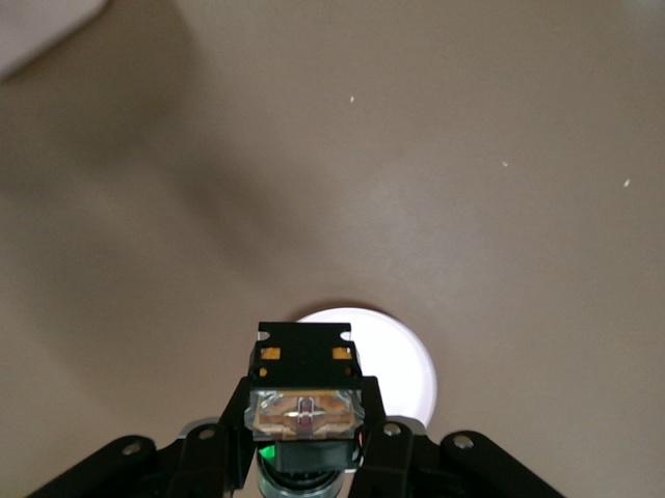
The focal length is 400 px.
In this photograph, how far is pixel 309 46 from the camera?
1.272 ft

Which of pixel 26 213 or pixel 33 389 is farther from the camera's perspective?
pixel 33 389

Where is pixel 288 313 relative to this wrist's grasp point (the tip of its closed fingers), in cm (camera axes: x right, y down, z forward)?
(-3.8, 0.7, 26.1)

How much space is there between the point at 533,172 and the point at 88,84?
1.480ft

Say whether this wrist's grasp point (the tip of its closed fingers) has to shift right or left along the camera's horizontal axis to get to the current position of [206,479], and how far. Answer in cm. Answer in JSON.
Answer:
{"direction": "left", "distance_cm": 1.8}

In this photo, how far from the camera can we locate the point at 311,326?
0.145 meters

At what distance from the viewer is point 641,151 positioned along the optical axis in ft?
1.331

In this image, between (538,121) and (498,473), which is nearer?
(498,473)

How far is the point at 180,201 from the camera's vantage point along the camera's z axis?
0.407m

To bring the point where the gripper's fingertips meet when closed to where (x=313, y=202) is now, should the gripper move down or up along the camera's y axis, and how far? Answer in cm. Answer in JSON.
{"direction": "up", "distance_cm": 10.8}

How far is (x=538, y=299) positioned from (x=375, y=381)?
0.340 m

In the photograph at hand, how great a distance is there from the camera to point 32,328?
42.3 centimetres

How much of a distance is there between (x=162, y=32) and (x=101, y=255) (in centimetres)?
23.1

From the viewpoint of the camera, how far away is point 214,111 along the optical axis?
39.5 cm

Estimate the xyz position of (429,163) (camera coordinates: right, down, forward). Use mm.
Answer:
(96, -88, 405)

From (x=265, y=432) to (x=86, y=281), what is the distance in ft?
1.263

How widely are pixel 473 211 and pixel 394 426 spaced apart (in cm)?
33.4

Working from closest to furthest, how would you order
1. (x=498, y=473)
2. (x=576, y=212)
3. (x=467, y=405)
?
(x=498, y=473), (x=576, y=212), (x=467, y=405)

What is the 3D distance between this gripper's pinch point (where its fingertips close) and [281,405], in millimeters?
49

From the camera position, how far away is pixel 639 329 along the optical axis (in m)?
0.433

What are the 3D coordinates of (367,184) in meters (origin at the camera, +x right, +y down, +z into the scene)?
(0.033, -0.067, 0.407)

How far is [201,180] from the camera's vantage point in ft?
1.327

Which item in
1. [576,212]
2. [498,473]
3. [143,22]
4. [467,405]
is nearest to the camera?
[498,473]

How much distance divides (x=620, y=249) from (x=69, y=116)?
0.580 metres

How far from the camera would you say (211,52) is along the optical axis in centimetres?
38.7

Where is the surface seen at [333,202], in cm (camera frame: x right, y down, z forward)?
(-0.2, -4.9, 40.9)
